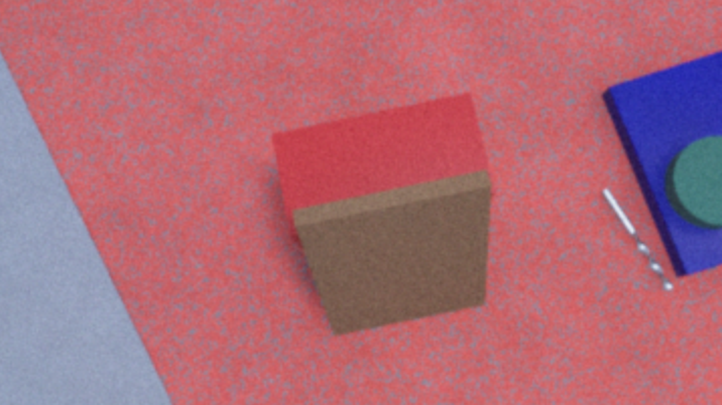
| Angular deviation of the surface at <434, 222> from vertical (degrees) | 25 deg |
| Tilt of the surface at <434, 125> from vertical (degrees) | 90 deg |
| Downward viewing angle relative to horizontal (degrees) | 79 deg |
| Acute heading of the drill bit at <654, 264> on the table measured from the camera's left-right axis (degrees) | 60 deg |
